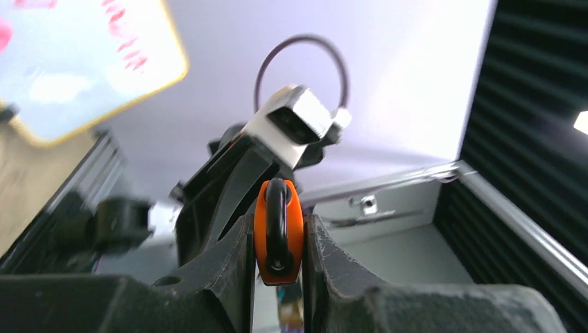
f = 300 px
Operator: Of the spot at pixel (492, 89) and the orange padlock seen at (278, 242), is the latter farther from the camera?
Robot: No
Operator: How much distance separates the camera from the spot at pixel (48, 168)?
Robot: 501 millimetres
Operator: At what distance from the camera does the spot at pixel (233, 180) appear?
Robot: 236 millimetres
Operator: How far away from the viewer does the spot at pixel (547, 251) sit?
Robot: 640 millimetres
